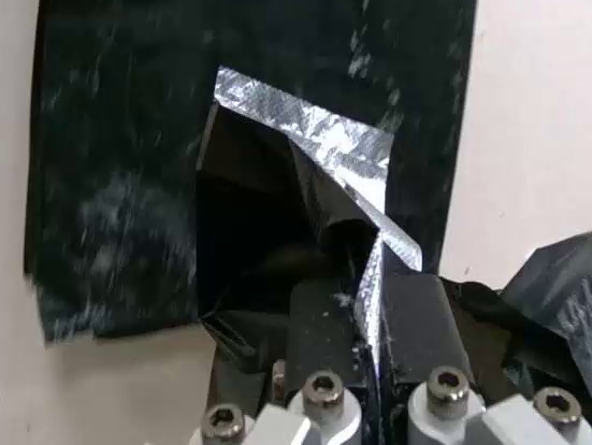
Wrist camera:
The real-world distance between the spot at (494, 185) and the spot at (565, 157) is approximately 10.9 cm.
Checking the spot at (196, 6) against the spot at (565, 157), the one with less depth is the spot at (196, 6).
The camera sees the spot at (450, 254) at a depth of 60.6 cm.
